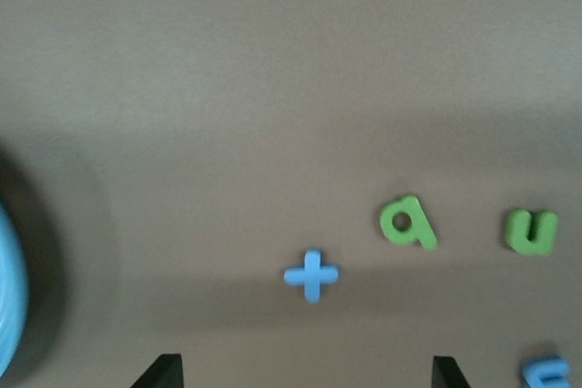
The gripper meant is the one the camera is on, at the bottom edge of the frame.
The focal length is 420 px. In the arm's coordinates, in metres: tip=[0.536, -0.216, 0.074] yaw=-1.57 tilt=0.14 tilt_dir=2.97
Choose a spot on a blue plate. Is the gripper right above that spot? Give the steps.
Blue plate: pixel (4, 276)
Where the gripper would land: (318, 298)
Error right in the picture ≈ -0.162 m
Error up in the picture ≈ 0.024 m
Picture right, in the arm's axes = (cos(yaw), sin(yaw)) = (cos(-1.57), sin(-1.57)) = (0.001, -1.000)
Picture up, in the arm's axes = (-sin(yaw), cos(yaw)) = (1.000, 0.001)
Move = error right × picture right + error up × picture up = -0.162 × (0.001, -1.000) + 0.024 × (1.000, 0.001) = (0.024, 0.162) m
Goal = tip + move = (0.536, -0.216) + (0.024, 0.162) = (0.560, -0.054) m
Length of the move = √(0.024² + 0.162²) = 0.164 m
Lined up (within 0.02 m)? 0.164 ≥ 0.02, so no
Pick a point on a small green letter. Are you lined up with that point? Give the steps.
Small green letter: pixel (415, 229)
Where the gripper would land: (318, 298)
Error right in the picture ≈ 0.053 m
Error up in the picture ≈ 0.041 m
Picture right, in the arm's axes = (cos(yaw), sin(yaw)) = (cos(-1.57), sin(-1.57)) = (0.001, -1.000)
Picture up, in the arm's axes = (-sin(yaw), cos(yaw)) = (1.000, 0.001)
Move = error right × picture right + error up × picture up = 0.053 × (0.001, -1.000) + 0.041 × (1.000, 0.001) = (0.041, -0.053) m
Goal = tip + move = (0.536, -0.216) + (0.041, -0.053) = (0.577, -0.269) m
Length of the move = √(0.041² + (-0.053)²) = 0.067 m
Lined up (within 0.02 m)? 0.067 ≥ 0.02, so no
